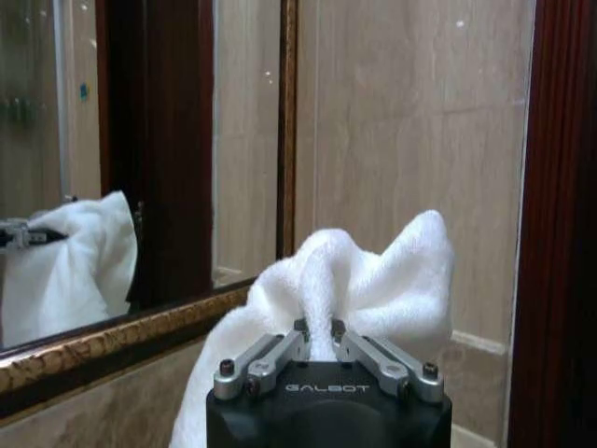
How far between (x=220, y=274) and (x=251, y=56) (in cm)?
46.3

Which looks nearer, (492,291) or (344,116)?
(492,291)

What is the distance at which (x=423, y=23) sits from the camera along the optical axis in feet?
1.851

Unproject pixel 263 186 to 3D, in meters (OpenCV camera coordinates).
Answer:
(-0.099, -0.084, 0.800)

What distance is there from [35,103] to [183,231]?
54.79 inches

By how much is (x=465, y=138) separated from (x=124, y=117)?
4.376 ft

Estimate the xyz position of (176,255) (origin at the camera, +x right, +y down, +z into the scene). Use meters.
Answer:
(-0.466, 0.074, 1.140)

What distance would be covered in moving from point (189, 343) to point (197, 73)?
793 millimetres

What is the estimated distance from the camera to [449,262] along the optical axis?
0.779 feet

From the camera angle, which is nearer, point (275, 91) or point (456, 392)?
point (456, 392)

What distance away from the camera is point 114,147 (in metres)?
1.300

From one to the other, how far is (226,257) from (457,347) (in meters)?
0.604

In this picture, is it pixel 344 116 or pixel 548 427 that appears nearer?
pixel 548 427

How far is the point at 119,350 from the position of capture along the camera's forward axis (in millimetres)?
369

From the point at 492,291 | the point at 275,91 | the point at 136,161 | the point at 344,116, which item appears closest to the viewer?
the point at 492,291

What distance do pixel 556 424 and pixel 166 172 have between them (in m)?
1.244

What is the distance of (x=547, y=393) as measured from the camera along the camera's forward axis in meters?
0.438

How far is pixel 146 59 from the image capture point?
4.176 ft

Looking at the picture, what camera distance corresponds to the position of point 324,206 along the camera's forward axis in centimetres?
68.8

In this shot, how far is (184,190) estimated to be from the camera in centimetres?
112.6

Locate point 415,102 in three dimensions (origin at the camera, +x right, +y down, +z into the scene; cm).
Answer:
(21.6, -17.9, 57.2)

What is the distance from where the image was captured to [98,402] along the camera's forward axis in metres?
0.360

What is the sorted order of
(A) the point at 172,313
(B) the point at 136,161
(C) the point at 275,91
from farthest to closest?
1. (B) the point at 136,161
2. (C) the point at 275,91
3. (A) the point at 172,313
